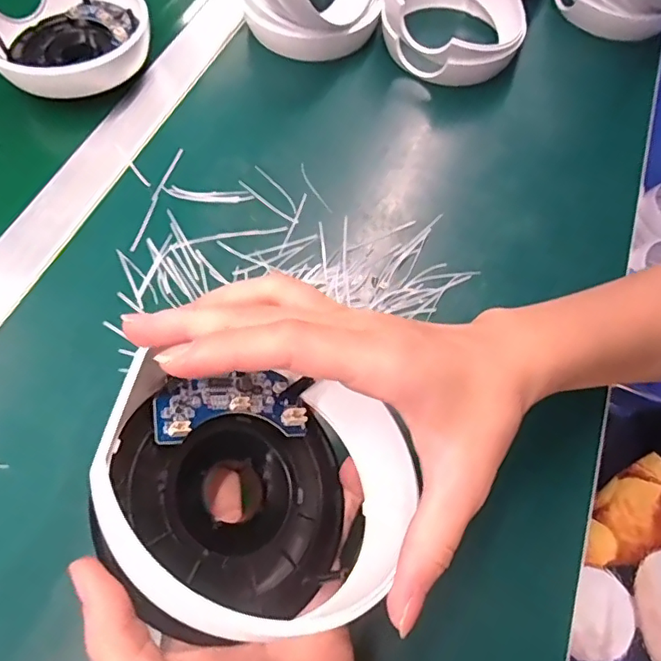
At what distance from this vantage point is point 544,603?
0.902ft

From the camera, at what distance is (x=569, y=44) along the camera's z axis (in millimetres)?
466

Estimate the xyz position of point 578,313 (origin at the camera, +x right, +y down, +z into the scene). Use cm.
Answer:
(11.6, -0.8, 24.7)

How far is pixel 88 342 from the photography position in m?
0.320

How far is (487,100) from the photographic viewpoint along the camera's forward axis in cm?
42.8

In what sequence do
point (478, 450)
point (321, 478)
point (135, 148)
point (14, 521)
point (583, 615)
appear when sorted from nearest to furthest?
point (478, 450) < point (321, 478) < point (14, 521) < point (583, 615) < point (135, 148)

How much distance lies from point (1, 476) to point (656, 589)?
367 millimetres

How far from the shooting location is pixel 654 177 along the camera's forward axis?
87.2cm

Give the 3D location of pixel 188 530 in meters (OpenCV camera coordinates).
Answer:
(-0.052, 0.073, 0.201)

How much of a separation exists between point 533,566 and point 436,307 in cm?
15.2

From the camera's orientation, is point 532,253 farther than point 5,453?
Yes

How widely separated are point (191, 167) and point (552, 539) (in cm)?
32.7

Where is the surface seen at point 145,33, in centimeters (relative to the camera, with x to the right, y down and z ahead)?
(-14.0, -22.7, 40.5)

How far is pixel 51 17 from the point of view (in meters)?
0.428

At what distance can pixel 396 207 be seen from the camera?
1.204 ft

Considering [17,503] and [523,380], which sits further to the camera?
[17,503]

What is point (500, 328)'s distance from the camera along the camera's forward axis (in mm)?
221

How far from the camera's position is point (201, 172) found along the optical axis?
0.376m

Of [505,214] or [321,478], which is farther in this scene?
[505,214]

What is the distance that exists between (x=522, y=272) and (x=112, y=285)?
0.849ft

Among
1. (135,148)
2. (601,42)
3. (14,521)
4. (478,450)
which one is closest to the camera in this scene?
(478,450)

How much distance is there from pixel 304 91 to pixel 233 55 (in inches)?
2.99

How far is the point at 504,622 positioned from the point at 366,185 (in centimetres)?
27.9
